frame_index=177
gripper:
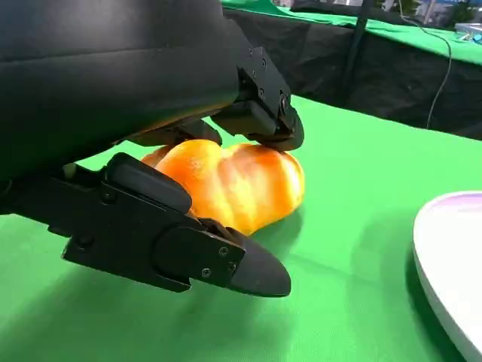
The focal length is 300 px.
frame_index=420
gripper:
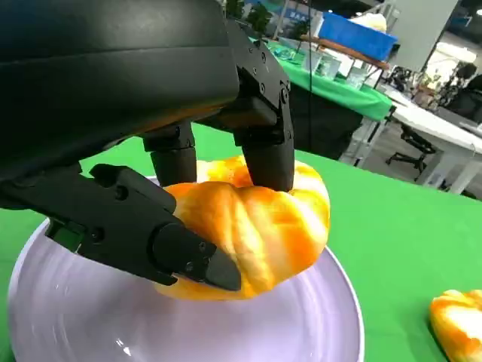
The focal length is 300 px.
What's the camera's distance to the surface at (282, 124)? ~13.7 cm
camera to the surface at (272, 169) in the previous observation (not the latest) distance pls ~16.3 cm
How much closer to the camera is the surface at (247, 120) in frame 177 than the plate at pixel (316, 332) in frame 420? 5.9 cm
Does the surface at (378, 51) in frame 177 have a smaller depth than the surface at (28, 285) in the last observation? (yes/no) no
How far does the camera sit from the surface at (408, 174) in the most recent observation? ~308.0 cm
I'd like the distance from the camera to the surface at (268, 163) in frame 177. ~16.3 cm
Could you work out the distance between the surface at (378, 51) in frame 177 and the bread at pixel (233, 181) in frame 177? ~77.8 cm
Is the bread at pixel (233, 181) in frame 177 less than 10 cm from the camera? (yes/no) no
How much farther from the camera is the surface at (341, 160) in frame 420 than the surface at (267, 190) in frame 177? 83.0 cm
